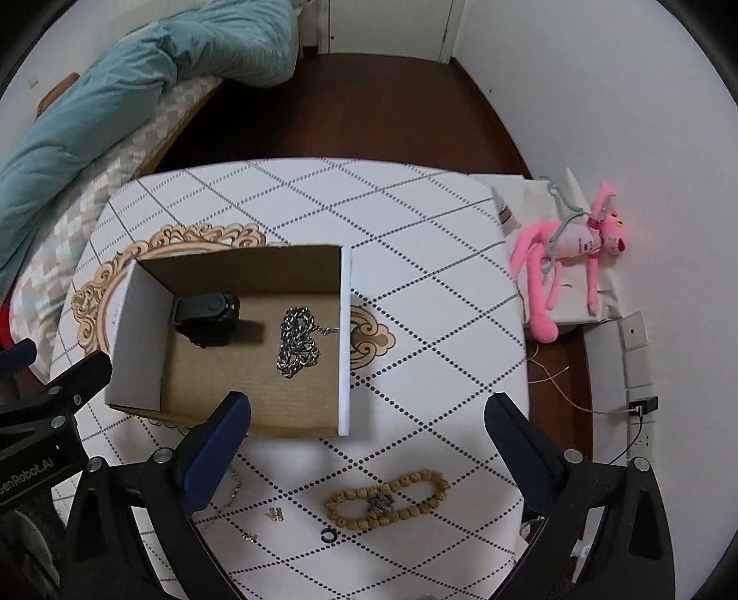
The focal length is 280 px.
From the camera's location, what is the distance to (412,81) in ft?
4.068

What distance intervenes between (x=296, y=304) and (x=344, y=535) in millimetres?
202

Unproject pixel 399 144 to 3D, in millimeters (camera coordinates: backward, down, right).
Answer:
(-993, -678, 132)

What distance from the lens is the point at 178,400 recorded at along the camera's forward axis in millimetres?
206

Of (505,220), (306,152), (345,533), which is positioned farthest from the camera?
(306,152)

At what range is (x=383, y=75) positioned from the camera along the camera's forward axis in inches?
49.06

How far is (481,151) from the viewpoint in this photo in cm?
103.2

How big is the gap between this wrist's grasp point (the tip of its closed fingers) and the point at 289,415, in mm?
112

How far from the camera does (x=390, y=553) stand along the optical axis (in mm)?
175

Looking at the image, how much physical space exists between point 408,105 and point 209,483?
152.8 cm

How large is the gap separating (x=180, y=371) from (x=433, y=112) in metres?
1.461

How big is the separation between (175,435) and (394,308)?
0.232 m

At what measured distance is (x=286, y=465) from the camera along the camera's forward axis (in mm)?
198

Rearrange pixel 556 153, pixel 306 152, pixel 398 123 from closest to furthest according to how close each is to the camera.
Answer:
pixel 556 153, pixel 306 152, pixel 398 123

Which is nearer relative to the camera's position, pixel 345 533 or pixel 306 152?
pixel 345 533

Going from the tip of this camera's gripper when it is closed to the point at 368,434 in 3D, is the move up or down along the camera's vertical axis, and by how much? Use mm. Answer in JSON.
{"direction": "down", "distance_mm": 59}

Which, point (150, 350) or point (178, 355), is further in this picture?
point (178, 355)

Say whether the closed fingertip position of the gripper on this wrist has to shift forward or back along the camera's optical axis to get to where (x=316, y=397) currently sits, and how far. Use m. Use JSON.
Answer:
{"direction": "forward", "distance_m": 0.089}

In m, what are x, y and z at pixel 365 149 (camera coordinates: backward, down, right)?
(-0.967, -0.633, -0.005)

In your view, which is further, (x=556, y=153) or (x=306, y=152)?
(x=306, y=152)

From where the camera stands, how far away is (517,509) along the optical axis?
189 mm

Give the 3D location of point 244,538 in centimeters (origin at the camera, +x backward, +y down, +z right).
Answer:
(-17.0, 19.2, -10.5)

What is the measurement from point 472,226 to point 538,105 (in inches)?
37.85

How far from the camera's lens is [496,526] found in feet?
0.601

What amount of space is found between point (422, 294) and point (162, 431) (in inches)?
10.87

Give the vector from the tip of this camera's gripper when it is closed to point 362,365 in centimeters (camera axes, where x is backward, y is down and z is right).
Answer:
(-10.2, 0.6, -0.4)

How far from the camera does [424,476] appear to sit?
199mm
